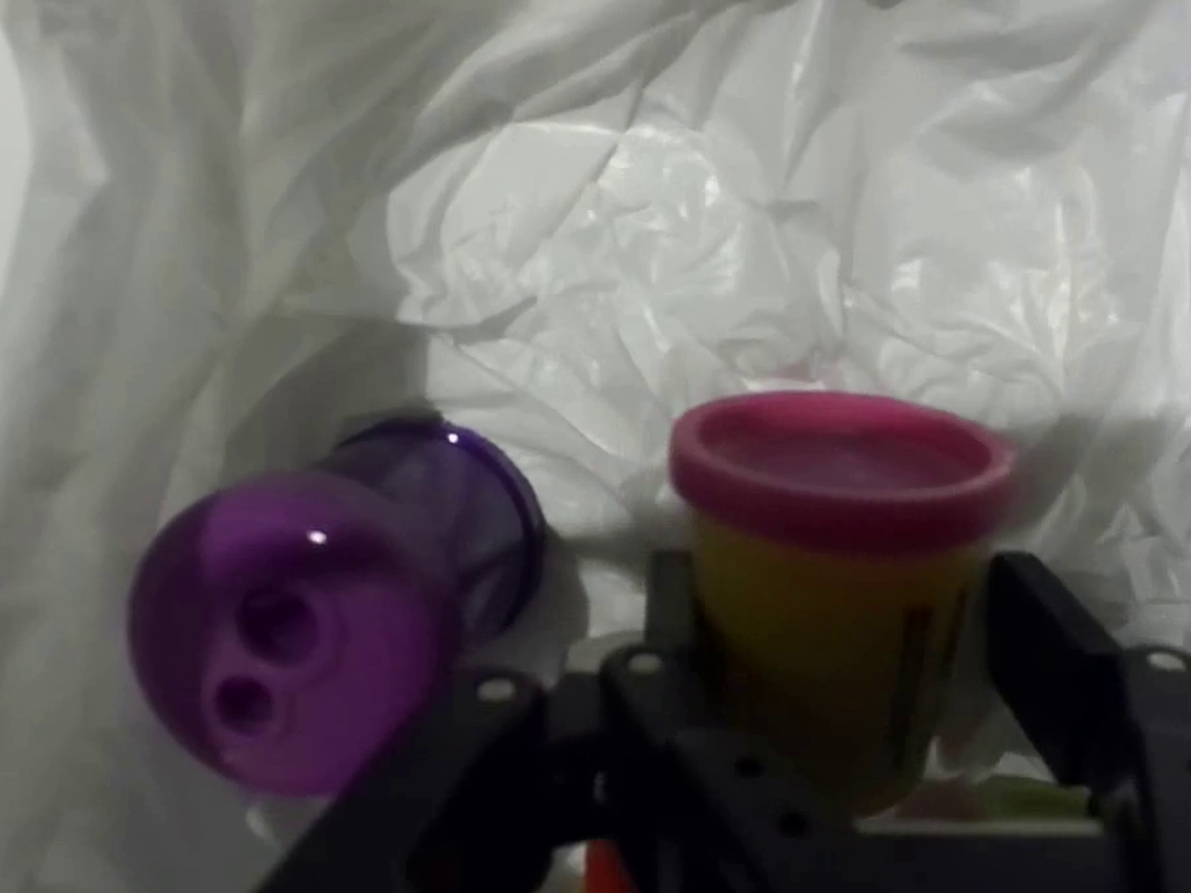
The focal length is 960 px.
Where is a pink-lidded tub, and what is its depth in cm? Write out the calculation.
Pixel: (841, 578)
Endpoints: (692, 546), (960, 632)
Size in pixels = √((960 - 692)² + (632 - 546)²) = 281 px
Physical size ≈ 4.2 cm
Distance from the camera = focal length · physical size / size in pixels = 960 · 4.2 / 281 = 14.3 cm
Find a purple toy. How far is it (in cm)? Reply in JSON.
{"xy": [347, 598], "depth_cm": 12.5}
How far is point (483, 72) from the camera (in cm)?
15.3
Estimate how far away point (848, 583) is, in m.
0.134
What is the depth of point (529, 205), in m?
0.164
